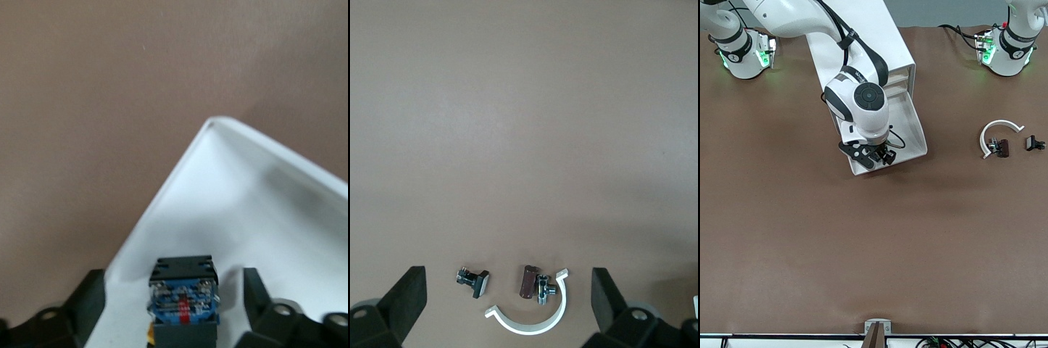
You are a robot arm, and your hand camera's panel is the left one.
**Question:** distance from camera to point (336, 322), in inches? Return JSON.
**Answer:** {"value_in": 3.7}

**Question:** i need the depth for the button at (184, 297)
(Unit: inches) Return JSON.
**Answer:** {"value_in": 5.9}

**Question:** If I'm looking through this camera, how far away is point (116, 49), in inches? Return JSON.
**Answer:** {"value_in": 9.1}

